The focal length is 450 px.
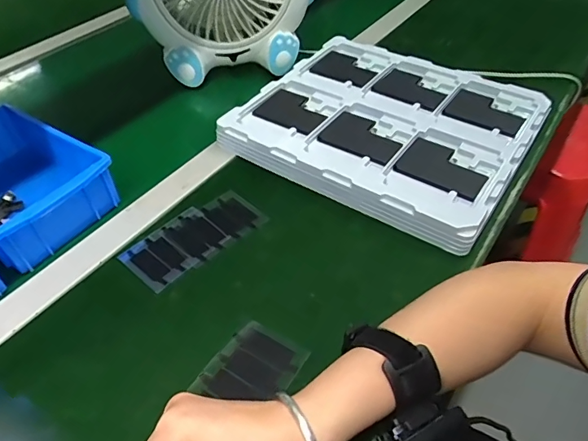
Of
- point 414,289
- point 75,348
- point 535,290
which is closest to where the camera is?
point 535,290

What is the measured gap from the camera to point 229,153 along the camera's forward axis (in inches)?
22.08

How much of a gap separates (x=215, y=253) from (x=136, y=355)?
0.389 ft

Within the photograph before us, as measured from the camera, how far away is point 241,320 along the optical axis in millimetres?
391

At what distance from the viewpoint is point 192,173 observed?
528 mm

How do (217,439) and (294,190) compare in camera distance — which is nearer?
(217,439)

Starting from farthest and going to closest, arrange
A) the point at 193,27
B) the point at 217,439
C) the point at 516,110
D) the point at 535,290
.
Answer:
1. the point at 193,27
2. the point at 516,110
3. the point at 535,290
4. the point at 217,439

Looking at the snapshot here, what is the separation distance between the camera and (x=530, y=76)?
685 millimetres

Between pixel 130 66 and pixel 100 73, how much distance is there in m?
0.055

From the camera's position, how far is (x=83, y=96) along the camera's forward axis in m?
0.757

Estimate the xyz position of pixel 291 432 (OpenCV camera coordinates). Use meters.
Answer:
(-0.001, 0.116, 0.247)

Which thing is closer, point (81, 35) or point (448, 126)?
point (448, 126)

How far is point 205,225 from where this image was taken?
0.472 meters

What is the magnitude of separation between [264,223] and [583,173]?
88.3cm

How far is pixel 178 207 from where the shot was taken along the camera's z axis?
1.609ft

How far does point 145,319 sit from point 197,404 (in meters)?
0.165

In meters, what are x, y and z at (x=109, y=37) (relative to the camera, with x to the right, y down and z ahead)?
(-0.289, -0.287, 0.704)

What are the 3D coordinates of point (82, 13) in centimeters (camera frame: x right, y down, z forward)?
(-47.9, -47.0, 101.9)

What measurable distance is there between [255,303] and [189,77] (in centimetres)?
40.8

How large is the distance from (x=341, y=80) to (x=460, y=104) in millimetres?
170

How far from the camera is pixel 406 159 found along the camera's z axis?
0.496 m

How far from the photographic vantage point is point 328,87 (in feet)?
2.028
